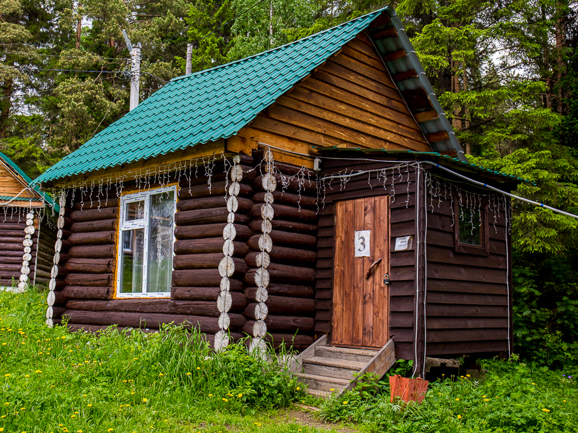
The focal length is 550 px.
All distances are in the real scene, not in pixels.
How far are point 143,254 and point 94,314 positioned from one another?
169cm

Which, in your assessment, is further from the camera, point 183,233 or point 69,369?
point 183,233

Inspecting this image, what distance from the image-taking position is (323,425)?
21.7ft

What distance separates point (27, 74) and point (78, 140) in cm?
710

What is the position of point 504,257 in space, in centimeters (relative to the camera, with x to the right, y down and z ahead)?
(384, 72, 993)

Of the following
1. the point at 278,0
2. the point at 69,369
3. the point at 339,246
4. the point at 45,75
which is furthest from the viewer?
the point at 45,75

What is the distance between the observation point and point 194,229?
29.6ft

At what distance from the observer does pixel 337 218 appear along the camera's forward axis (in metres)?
9.18

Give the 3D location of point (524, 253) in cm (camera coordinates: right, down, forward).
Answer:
(605, 96, 1433)

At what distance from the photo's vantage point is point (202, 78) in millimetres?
12363

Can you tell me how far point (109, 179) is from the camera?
10.5 meters

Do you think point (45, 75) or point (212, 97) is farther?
point (45, 75)

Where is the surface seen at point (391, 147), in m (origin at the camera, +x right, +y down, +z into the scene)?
(2.01, -1.36, 10.94)

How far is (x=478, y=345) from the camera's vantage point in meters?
9.13

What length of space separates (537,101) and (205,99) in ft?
40.3

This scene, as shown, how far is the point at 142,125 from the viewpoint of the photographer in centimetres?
1115

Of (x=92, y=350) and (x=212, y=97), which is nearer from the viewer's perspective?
(x=92, y=350)

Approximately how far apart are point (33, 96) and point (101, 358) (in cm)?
2598

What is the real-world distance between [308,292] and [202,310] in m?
1.75

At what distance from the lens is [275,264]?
8.72 metres

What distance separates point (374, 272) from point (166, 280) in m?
3.62

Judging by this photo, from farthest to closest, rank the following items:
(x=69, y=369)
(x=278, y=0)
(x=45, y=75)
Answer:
(x=45, y=75) → (x=278, y=0) → (x=69, y=369)

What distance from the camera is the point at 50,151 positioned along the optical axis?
82.7 feet
